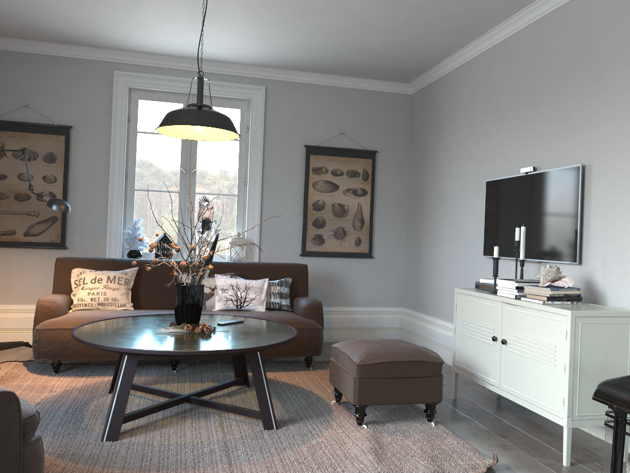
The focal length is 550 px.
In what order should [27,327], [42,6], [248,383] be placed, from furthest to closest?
[27,327]
[42,6]
[248,383]

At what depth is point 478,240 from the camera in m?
4.46

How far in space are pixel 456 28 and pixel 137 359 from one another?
11.0ft

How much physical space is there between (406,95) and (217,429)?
4178mm

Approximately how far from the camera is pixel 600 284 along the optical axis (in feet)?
10.4

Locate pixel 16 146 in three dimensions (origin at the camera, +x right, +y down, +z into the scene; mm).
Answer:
(-2689, -774, 4911)

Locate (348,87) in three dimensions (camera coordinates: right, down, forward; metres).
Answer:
(0.35, -1.52, 5.70)

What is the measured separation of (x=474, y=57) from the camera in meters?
4.64

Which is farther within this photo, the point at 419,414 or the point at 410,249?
the point at 410,249

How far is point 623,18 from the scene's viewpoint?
10.1 feet

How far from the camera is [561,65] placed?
3569 mm

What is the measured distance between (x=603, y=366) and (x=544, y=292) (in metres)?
0.46

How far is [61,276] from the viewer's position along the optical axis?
176 inches

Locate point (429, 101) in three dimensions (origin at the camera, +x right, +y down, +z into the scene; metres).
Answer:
(1.15, -1.32, 5.46)

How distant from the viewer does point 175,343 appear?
9.27ft

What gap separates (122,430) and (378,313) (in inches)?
132

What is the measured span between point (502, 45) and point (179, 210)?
3.24 m

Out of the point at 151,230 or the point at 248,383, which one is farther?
the point at 151,230

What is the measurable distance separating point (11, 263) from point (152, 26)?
2469 millimetres

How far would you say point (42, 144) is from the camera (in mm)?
4963

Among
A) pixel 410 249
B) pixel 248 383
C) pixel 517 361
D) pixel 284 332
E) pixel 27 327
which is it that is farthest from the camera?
pixel 410 249

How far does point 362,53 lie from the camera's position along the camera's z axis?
16.1 ft
